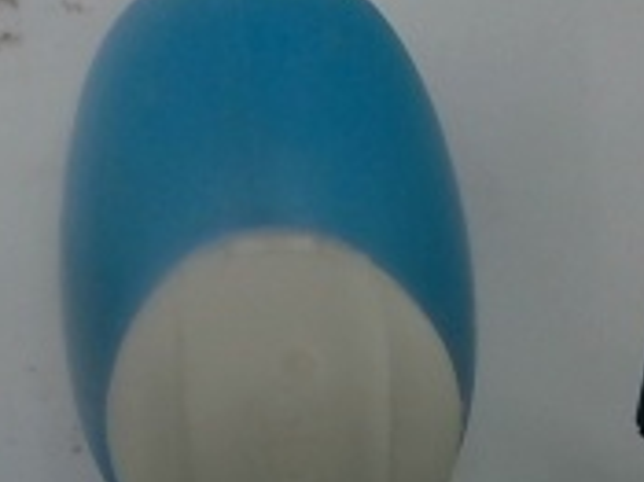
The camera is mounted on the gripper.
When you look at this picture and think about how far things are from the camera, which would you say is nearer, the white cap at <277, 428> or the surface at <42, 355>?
white cap at <277, 428>
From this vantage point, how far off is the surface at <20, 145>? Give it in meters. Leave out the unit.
0.239
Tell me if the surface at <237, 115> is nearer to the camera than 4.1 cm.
No
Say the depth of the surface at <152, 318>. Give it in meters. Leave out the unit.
0.071
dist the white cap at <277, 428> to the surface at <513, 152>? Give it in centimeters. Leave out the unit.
21.1
